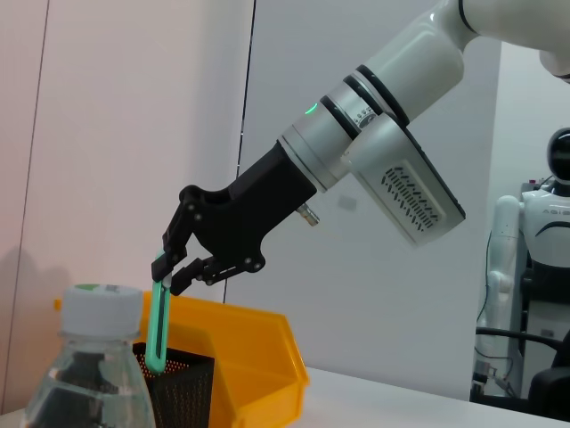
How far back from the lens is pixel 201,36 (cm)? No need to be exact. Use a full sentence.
Relative to the camera, pixel 201,36 sits at a depth of 80 cm.
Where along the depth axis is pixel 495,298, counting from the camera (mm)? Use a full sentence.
Seen from the camera, pixel 495,298 lies at a depth of 2180 mm.
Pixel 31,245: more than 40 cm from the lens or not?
yep
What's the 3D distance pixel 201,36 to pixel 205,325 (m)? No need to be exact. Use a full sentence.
In the real scene, pixel 201,36 and pixel 205,325 are separated by 0.44 m, point to point.
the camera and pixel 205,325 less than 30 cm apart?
nope
